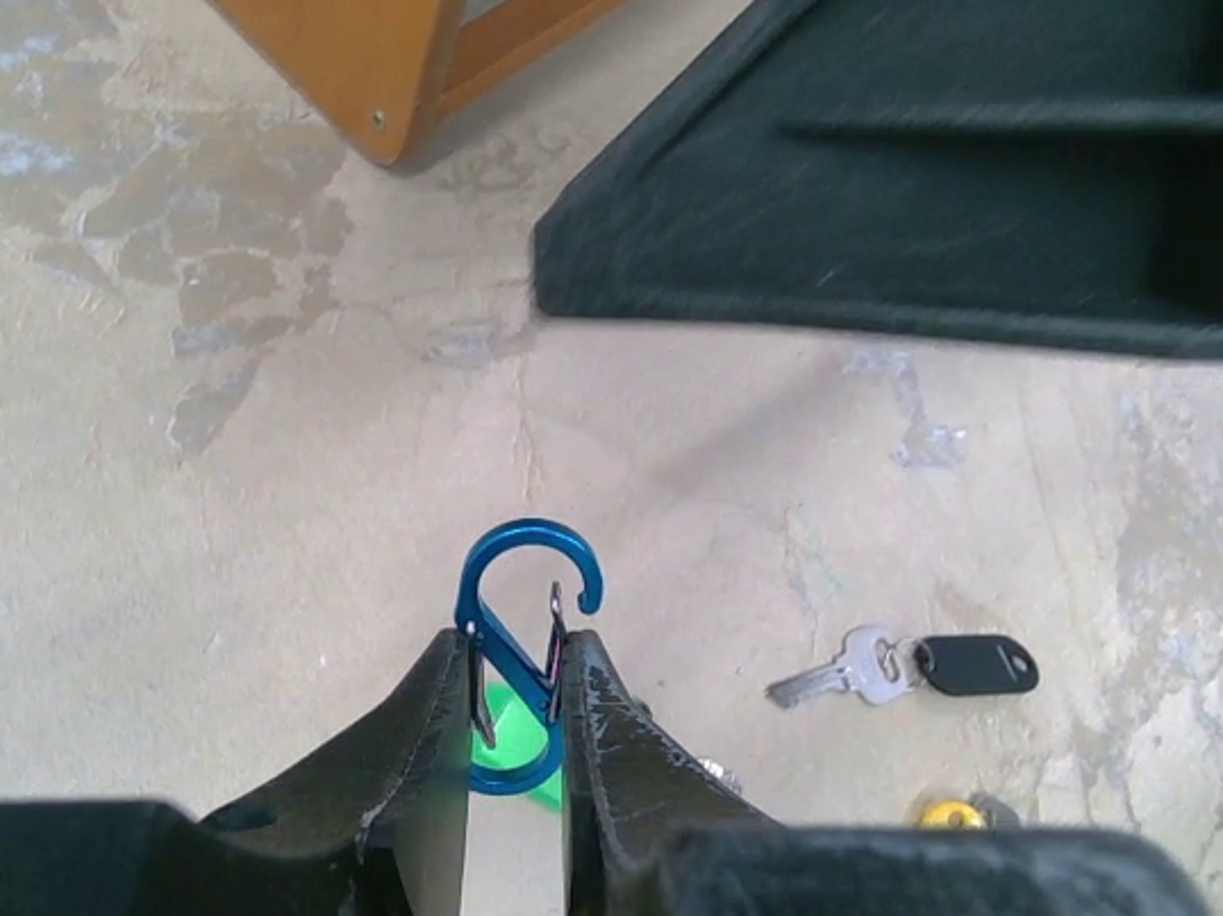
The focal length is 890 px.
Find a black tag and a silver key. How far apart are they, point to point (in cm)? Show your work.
Black tag: pixel (960, 664), depth ≈ 29.8 cm
Silver key: pixel (864, 671), depth ≈ 28.9 cm
Offset across the image ≈ 3.5 cm
Depth offset = 29.8 - 28.9 = 0.9 cm
Distance = √(offset across the image² + depth offset²) = √(3.5² + 0.9²) = 3.6 cm
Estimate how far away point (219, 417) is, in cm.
24.3
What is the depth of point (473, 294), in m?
0.280
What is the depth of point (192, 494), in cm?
23.5
